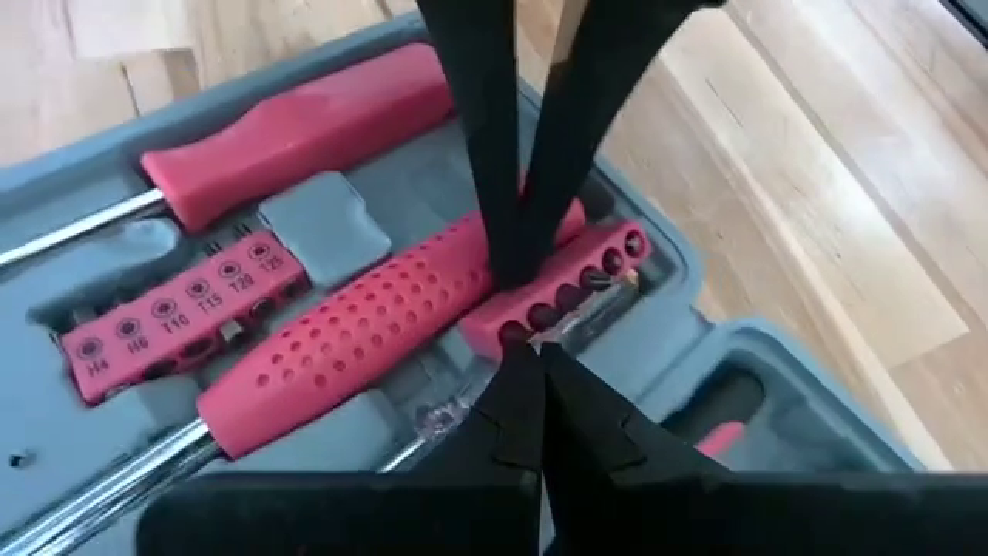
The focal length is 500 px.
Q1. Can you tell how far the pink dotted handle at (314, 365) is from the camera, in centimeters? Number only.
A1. 10.3

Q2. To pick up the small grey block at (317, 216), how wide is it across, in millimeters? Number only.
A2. 21

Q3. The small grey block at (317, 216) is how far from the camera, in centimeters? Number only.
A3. 12.1

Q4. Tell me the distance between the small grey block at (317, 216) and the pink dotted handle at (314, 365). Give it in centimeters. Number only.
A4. 3.8

